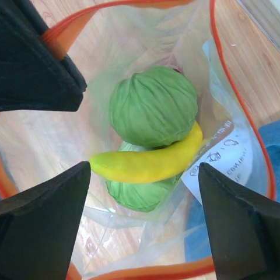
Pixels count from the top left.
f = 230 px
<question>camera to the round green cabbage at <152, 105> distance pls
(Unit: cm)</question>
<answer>21.3</answer>
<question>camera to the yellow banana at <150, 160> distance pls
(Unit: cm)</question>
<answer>22.0</answer>
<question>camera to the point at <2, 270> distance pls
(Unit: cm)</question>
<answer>7.0</answer>
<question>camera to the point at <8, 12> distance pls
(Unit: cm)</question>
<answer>7.6</answer>
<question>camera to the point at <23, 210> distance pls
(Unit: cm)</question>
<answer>7.6</answer>
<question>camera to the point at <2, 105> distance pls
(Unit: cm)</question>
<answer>10.3</answer>
